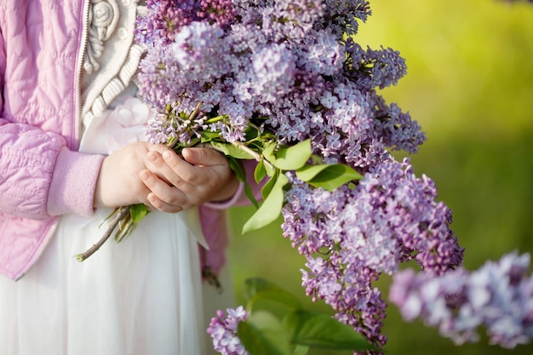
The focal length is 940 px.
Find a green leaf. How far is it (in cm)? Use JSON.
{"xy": [323, 332], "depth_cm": 77.4}
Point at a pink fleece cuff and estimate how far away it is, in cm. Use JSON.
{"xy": [73, 183], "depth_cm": 96.6}
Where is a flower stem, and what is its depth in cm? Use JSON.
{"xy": [106, 235], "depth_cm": 96.3}
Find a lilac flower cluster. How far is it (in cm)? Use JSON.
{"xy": [367, 239], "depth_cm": 79.8}
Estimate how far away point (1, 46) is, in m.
0.967
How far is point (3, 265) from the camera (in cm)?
99.6
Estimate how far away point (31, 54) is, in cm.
97.1
